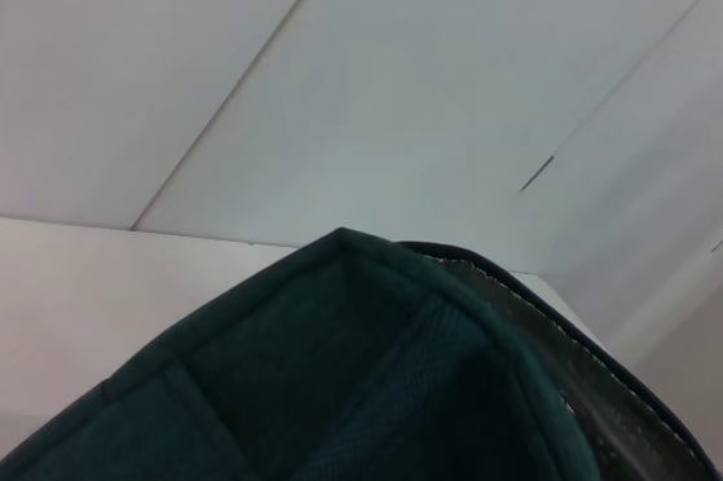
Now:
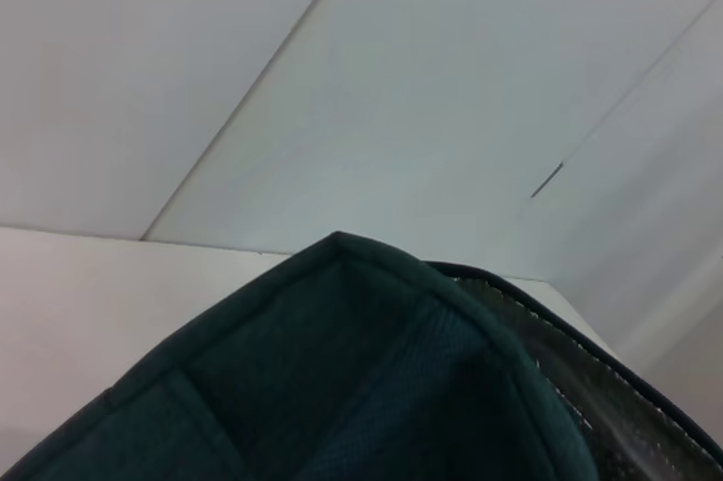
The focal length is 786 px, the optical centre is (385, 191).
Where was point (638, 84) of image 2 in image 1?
[627, 78]
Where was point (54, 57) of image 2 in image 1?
[45, 46]
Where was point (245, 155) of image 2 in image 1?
[235, 146]
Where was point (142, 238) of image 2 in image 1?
[133, 228]
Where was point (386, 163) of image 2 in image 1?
[376, 155]
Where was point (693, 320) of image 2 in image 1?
[683, 314]
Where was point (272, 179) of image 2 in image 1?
[262, 170]
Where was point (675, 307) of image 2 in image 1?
[664, 301]
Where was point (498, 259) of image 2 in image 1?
[488, 252]
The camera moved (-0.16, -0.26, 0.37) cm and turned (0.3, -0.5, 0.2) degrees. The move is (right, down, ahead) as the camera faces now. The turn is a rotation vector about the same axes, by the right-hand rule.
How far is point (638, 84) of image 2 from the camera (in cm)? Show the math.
Match in image 1: (627, 78)
Lens distortion: small
Without the rotation = (627, 78) rotated by (-0.3, 0.5, -0.2) degrees = (634, 81)
Parallax in x = 634 - 638 = -4 px, too small to triangulate
Depth by eye ~ 69.5 cm
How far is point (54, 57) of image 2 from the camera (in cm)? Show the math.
Match in image 1: (45, 46)
Lens distortion: small
Without the rotation = (45, 46) rotated by (-0.3, 0.5, -0.2) degrees = (53, 52)
Parallax in y = 52 - 57 = -5 px, too small to triangulate
Depth by eye ~ 34.3 cm
